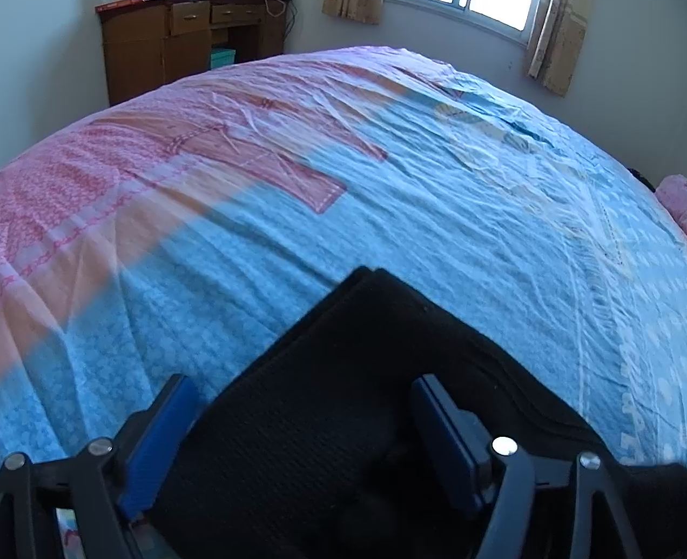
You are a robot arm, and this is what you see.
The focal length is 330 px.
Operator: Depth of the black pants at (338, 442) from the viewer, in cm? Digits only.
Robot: 10.1
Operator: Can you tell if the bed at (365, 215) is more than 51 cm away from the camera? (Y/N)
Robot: N.
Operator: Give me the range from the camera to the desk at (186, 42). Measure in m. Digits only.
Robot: 1.145
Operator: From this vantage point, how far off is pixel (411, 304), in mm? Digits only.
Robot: 146
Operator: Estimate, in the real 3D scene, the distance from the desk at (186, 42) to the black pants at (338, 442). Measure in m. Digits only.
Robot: 1.738
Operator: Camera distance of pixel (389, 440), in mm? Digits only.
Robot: 105
